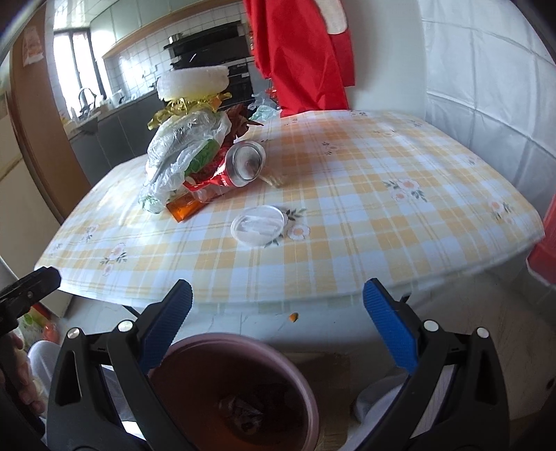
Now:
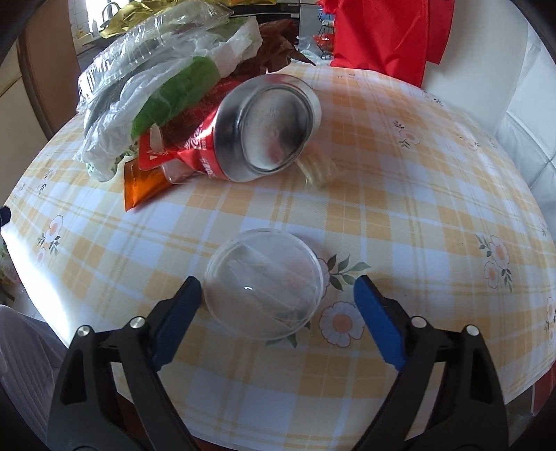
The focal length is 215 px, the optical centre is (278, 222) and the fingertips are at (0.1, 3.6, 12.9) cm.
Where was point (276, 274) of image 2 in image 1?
[263, 221]
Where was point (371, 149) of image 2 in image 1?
[306, 162]
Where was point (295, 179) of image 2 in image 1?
[265, 188]
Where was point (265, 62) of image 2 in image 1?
[235, 133]
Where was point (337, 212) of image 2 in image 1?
[287, 194]
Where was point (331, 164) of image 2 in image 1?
[281, 176]
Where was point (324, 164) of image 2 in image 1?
[277, 177]
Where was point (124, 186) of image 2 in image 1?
[171, 213]
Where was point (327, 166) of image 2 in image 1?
[279, 177]
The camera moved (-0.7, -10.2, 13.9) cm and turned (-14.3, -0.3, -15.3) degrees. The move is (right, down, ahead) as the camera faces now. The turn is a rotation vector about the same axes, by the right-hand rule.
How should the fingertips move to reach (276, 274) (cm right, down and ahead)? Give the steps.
Match in image 1: (263, 221)
Lens distortion: small
With the camera's turn undone = (263, 221) rotated by (14.3, 0.3, 15.3) degrees = (272, 163)
Disparity in y = 163 - 274 = -111 px
Pixels from centre = 163 - 222 = -59 px
Depth = (focal length * move down - pixels from centre * move ahead) / disparity = (215 * (-10.2) - (-59) * 13.9) / (-111) = (-2193 - (-820.1)) / (-111) = -1372.9 / (-111) = 12.4 cm
Right of the camera = (x - centre x) * depth / focal length = (276 - 278) * 12.4 / 215 = -0.1 cm
Down from the camera = (y - centre y) * depth / focal length = (274 - 222) * 12.4 / 215 = 3.0 cm
Offset = (right, down, depth) - fingertips = (-0.1, 3.0, 12.4) - (0.1, 3.6, 12.9) = (-0.2, -0.6, -0.5) cm
Between the fingers? yes
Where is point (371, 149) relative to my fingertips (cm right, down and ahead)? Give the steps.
Match in image 1: (306, 162)
Lens distortion: too large to triangulate
Depth by eye ~ 19.7 cm
Right of the camera ~ 9.6 cm
Down from the camera ~ -7.5 cm
Offset = (right, down, depth) - fingertips = (9.6, -7.5, 19.7) - (0.1, 3.6, 12.9) = (9.5, -11.1, 6.8) cm
Between the fingers? no
